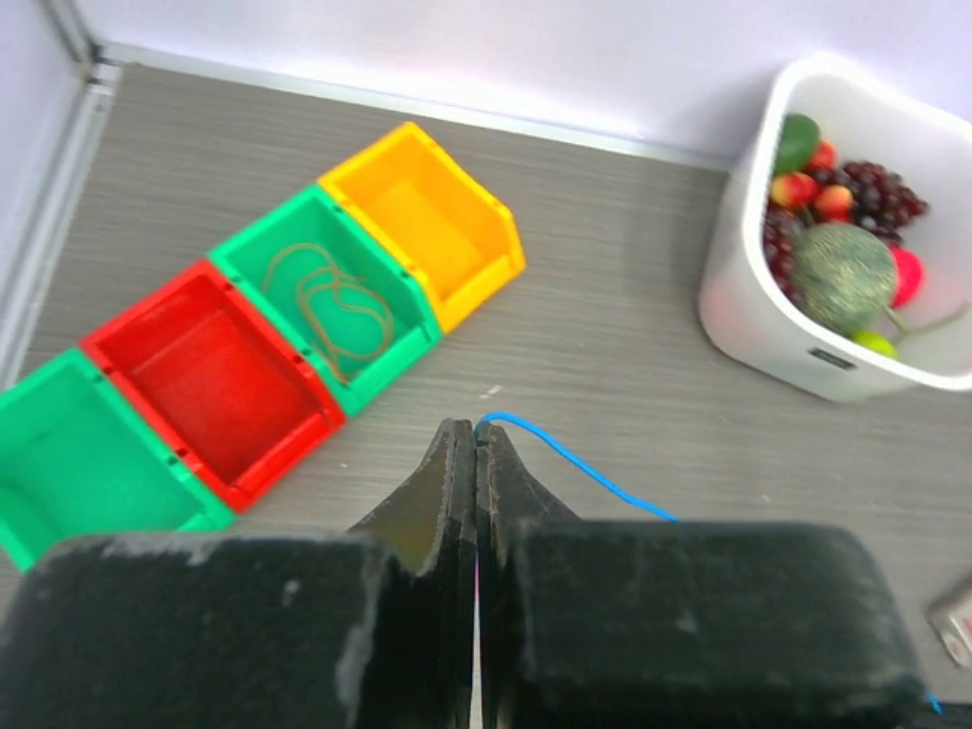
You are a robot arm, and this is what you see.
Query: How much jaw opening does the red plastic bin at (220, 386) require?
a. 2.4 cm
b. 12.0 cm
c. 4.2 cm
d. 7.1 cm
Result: b. 12.0 cm
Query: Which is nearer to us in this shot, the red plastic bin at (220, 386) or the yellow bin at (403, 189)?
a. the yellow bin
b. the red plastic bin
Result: b. the red plastic bin
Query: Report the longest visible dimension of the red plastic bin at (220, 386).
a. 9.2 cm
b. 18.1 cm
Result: b. 18.1 cm
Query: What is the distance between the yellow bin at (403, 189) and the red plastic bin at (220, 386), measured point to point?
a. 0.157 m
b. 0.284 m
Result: b. 0.284 m
